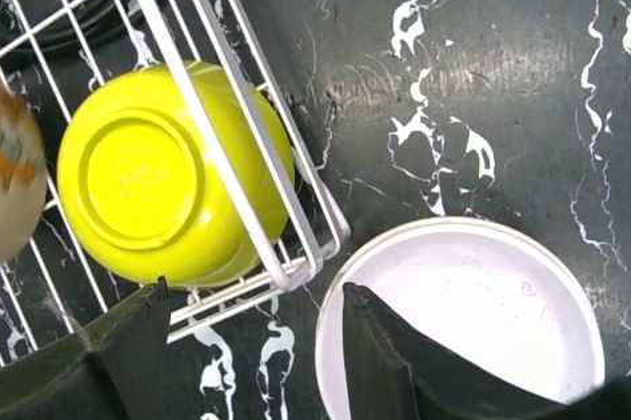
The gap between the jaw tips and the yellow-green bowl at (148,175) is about four inches.
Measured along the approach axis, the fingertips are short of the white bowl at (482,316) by two inches.
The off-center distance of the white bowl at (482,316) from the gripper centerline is four inches right.
